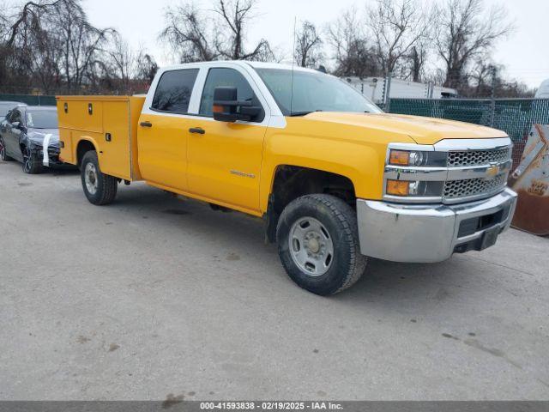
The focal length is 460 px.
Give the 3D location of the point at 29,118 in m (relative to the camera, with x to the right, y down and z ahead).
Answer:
(-5.82, -2.09, 10.96)

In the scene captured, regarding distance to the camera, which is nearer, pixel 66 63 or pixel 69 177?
pixel 69 177

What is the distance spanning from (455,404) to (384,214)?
1.36 m

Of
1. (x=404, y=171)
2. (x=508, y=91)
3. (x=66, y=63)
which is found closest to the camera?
(x=404, y=171)

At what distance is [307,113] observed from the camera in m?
4.33

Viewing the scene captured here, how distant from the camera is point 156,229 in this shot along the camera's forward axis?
6.11m

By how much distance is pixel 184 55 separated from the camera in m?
33.4

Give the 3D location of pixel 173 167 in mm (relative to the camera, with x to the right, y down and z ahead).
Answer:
(-1192, -452, 5453)

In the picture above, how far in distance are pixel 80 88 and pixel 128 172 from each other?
28868 mm

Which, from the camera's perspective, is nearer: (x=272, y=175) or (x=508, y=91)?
(x=272, y=175)

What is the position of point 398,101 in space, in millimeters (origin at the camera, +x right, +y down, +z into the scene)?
(2836, -2384, 10547)

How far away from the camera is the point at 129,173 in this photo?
6.13 m

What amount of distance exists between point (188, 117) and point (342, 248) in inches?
99.1

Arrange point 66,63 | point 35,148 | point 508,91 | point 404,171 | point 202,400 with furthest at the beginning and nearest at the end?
point 508,91, point 66,63, point 35,148, point 404,171, point 202,400

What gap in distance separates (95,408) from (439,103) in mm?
9111

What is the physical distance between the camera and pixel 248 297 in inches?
160

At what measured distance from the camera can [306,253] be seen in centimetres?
421

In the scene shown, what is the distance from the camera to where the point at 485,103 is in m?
9.02

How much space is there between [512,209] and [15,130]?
1089 cm

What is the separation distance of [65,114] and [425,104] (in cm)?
723

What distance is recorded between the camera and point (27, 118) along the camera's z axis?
1097cm

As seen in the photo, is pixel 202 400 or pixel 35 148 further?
pixel 35 148

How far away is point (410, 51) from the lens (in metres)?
44.0
